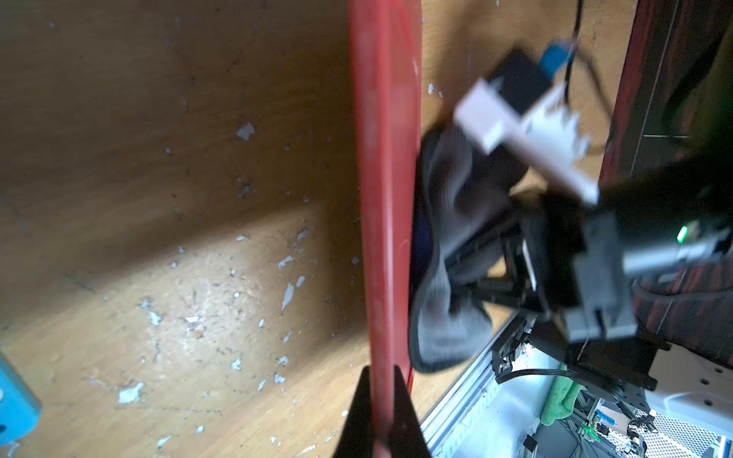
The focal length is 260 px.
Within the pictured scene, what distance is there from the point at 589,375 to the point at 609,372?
2.4 cm

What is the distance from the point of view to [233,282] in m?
0.124

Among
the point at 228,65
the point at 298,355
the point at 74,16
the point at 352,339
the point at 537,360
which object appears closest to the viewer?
the point at 74,16

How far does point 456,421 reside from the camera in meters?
0.341

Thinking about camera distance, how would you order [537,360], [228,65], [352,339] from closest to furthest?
[228,65] < [352,339] < [537,360]

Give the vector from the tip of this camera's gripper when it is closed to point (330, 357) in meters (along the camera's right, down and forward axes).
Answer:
(-0.030, 0.032, 0.083)

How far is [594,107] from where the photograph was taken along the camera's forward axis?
0.369 meters

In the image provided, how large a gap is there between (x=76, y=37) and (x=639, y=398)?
497 millimetres

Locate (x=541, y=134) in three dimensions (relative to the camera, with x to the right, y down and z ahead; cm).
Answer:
(9.5, -5.1, 14.5)

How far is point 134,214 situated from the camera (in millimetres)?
96

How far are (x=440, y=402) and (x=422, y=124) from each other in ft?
0.970

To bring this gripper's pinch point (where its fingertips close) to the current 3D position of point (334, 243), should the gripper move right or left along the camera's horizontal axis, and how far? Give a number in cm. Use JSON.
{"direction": "left", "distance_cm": 2.4}

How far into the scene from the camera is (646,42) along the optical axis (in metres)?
0.395

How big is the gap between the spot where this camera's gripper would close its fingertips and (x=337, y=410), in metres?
0.028

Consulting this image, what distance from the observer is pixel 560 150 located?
14.7 centimetres

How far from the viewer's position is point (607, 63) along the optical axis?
0.353 metres

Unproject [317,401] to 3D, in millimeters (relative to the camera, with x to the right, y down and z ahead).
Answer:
(-40, 114, 182)

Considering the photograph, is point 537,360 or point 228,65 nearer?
point 228,65

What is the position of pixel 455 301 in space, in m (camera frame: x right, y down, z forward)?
(0.053, 0.043, 0.165)

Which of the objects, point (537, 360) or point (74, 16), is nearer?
point (74, 16)

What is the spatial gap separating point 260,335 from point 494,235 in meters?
0.147

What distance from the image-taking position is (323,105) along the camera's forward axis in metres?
0.128

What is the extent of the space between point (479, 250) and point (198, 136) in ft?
0.507

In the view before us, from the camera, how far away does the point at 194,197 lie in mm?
106

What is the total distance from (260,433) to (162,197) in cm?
14.3

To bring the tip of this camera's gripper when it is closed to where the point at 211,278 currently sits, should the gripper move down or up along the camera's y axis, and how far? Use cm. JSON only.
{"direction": "up", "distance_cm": 3.0}

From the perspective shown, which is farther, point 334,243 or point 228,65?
point 334,243
